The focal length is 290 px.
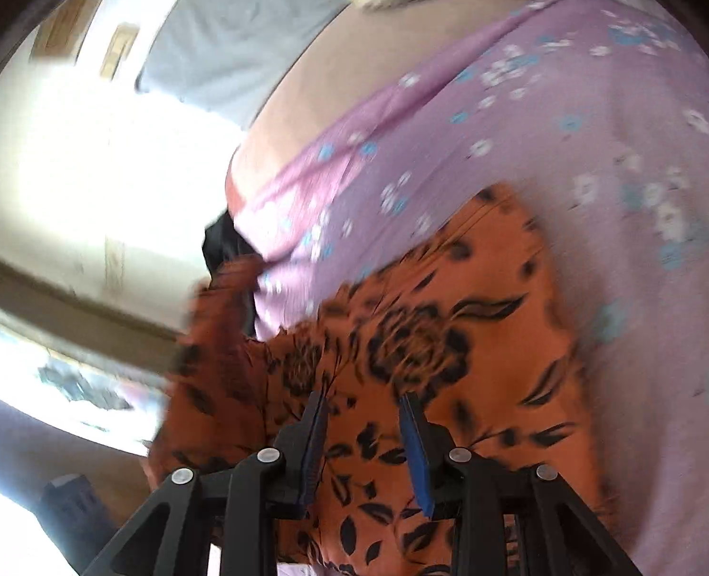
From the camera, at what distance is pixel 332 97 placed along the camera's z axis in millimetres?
387

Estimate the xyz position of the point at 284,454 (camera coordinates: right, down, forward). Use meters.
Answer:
(-0.022, 0.050, 0.076)

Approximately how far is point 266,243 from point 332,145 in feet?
0.850

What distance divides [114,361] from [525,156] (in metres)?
1.425

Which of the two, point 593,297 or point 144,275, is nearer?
point 593,297

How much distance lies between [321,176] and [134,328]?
1163mm

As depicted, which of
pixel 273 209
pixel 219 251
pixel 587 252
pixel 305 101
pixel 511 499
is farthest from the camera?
pixel 219 251

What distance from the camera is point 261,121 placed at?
49.0 cm

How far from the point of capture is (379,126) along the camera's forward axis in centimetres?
38.5

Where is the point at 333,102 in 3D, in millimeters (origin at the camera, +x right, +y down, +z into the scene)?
(-33, -291, 390)

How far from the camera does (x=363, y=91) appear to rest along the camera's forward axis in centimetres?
36.4

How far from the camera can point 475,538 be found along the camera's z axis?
0.041 metres

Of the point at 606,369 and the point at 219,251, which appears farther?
the point at 219,251

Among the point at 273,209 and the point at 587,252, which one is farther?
the point at 273,209

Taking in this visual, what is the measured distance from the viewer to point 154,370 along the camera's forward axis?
3.343ft

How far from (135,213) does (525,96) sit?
3.634ft

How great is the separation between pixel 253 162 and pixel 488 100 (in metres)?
0.418

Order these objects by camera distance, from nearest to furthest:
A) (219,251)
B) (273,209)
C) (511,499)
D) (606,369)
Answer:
1. (511,499)
2. (606,369)
3. (273,209)
4. (219,251)

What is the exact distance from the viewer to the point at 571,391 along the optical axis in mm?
105

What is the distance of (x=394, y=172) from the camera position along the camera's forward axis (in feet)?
1.178

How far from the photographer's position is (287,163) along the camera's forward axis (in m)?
0.459

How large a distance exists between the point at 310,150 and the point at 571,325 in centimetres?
43.0

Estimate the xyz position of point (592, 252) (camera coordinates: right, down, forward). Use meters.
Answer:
(0.145, -0.027, 0.135)
